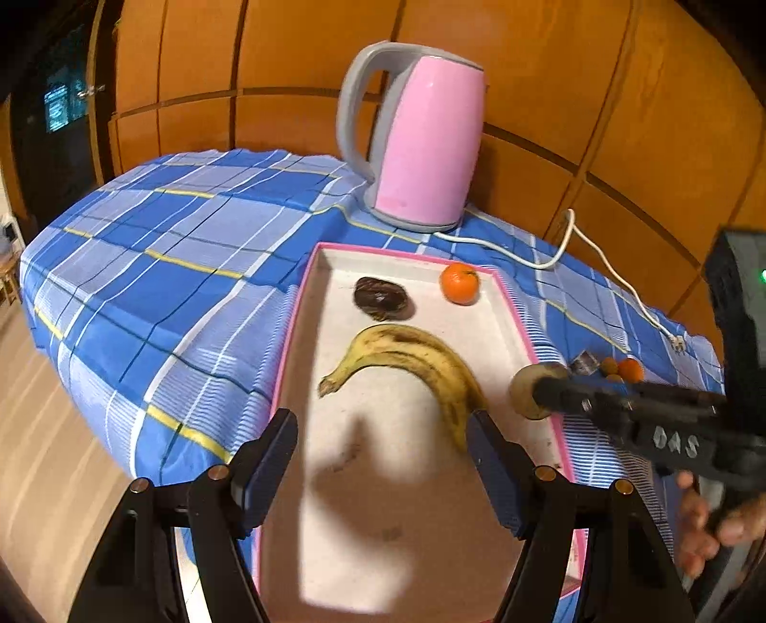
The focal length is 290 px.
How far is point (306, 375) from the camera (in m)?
0.201
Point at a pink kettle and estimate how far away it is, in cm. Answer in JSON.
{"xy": [424, 150], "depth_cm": 28.9}
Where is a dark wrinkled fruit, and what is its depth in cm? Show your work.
Pixel: (381, 299)
Opposite edges: (353, 292), (407, 308)
Size in pixels = sqrt((407 - 353)^2 + (308 - 292)^2) = 56 px
Actual size: about 4.5 cm
Distance = focal length * actual size / size in pixels = 290 * 4.5 / 56 = 23.3 cm
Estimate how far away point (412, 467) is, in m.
0.171
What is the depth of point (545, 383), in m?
0.146
